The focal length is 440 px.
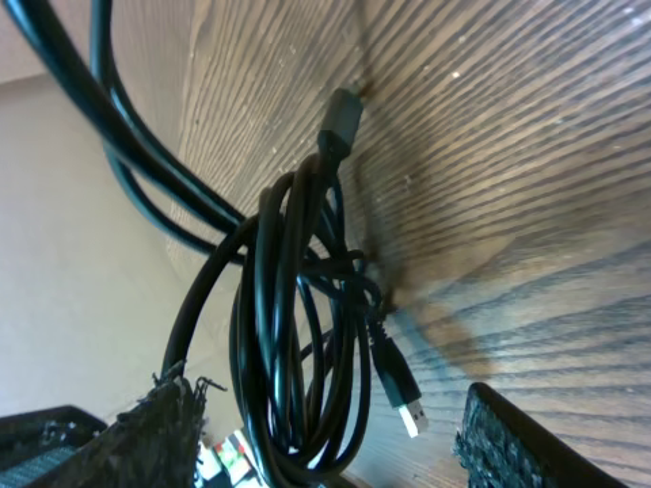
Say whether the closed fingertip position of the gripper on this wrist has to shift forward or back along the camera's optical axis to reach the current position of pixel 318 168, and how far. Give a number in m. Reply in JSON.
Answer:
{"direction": "forward", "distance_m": 0.040}

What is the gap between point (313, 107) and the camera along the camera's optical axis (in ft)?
0.58

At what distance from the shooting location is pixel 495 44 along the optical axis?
101 mm

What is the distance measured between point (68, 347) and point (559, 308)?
2.821ft

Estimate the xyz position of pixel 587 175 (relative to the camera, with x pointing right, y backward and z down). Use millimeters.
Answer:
(59, -97, -15)

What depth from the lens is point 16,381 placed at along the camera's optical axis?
0.74 m

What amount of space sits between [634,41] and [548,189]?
37mm

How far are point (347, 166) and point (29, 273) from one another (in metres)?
0.82

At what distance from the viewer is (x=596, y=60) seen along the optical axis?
0.277 ft

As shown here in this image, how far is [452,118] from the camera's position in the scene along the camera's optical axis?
0.12m

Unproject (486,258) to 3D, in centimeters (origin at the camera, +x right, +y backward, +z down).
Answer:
(5.0, -13.6, 0.4)

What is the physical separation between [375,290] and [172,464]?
0.12 meters

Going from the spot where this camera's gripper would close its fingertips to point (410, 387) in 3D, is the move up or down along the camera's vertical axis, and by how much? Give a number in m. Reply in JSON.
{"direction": "down", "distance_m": 0.025}

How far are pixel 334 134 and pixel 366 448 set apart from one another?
0.28 meters

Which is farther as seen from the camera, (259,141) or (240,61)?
(259,141)

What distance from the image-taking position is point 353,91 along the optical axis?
0.500ft

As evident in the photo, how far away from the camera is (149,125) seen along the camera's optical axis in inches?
17.48

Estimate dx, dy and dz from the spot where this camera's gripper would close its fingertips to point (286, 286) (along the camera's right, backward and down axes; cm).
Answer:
(-1.2, -1.9, -2.3)

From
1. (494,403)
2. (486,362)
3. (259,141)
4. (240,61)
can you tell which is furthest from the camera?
(259,141)

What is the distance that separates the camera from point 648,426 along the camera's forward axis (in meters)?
0.11

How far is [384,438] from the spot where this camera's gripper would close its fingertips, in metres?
0.23

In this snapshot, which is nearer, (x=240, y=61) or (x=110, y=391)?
(x=240, y=61)

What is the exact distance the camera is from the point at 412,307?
186 millimetres

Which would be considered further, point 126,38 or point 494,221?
point 126,38

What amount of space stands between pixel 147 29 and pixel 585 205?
31.7 centimetres

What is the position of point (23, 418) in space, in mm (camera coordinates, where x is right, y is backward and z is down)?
(-76, -112, 44)

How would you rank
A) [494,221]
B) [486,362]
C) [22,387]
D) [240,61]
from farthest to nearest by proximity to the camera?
[22,387], [240,61], [486,362], [494,221]
